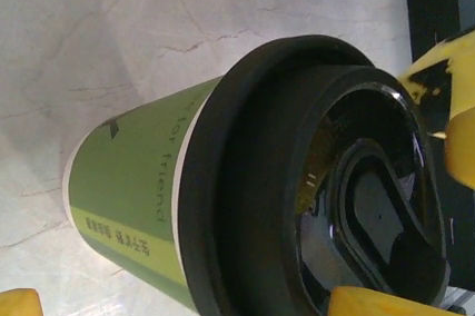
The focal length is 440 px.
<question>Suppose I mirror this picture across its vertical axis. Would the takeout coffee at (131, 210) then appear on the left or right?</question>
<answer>right</answer>
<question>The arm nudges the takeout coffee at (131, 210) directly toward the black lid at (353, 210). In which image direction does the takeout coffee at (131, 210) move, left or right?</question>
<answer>right</answer>
